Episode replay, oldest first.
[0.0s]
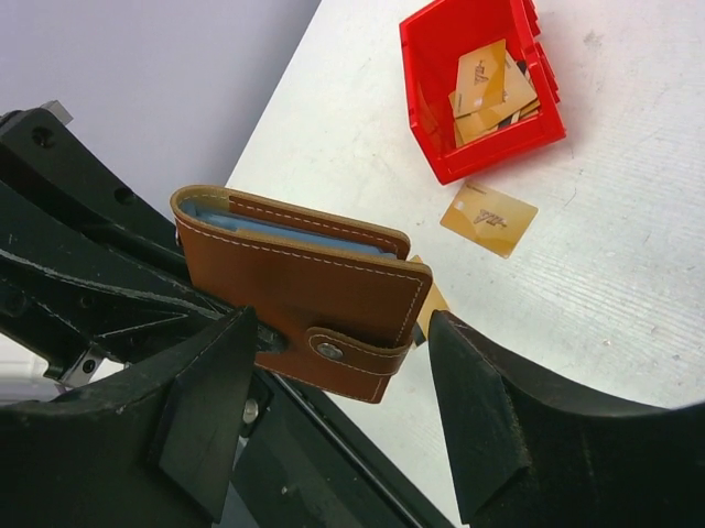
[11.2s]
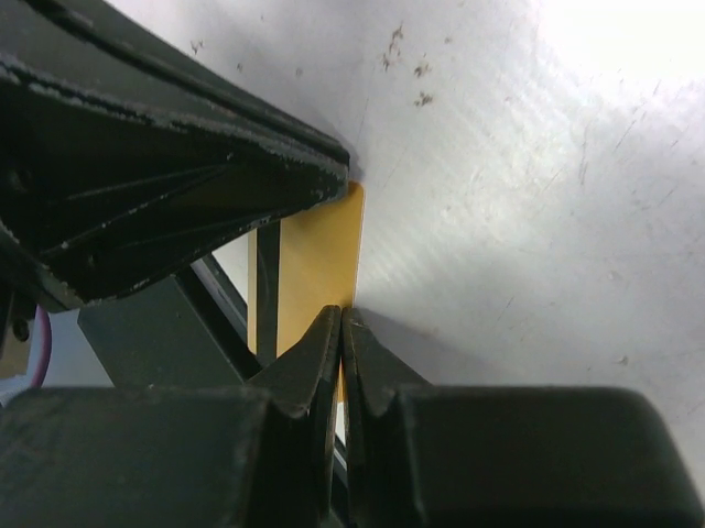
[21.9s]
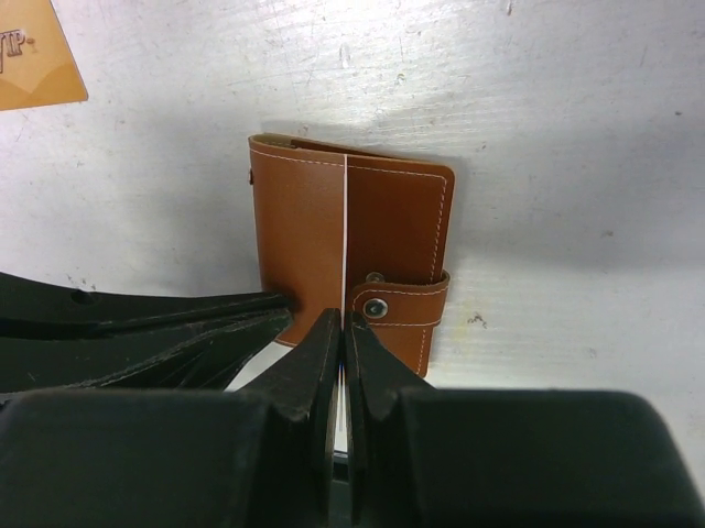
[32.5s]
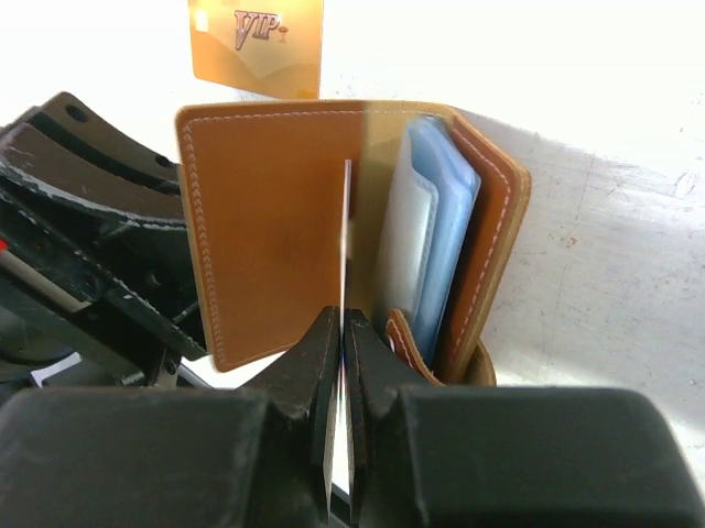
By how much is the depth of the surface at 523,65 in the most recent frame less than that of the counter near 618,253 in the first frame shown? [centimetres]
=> 21.4 centimetres
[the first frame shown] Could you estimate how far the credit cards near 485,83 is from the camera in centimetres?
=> 45.2 centimetres
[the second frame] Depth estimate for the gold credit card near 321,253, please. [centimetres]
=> 15.2 centimetres
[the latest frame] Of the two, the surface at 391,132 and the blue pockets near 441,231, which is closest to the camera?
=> The blue pockets near 441,231
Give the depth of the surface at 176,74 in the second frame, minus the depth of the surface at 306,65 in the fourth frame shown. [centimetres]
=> -7.5 centimetres
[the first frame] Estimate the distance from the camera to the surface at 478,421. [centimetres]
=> 9.5 centimetres
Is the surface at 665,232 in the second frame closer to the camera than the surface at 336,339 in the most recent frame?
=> Yes
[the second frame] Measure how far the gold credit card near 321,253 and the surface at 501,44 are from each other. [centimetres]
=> 8.4 centimetres
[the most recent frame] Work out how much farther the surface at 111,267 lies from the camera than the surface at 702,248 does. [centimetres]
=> 3.3 centimetres
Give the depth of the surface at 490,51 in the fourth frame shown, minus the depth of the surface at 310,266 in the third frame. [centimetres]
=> -5.7 centimetres
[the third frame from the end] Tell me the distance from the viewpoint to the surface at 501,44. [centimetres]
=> 10.1 centimetres
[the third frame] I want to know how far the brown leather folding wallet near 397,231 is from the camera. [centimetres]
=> 16.6 centimetres
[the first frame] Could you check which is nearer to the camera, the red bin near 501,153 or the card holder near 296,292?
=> The card holder
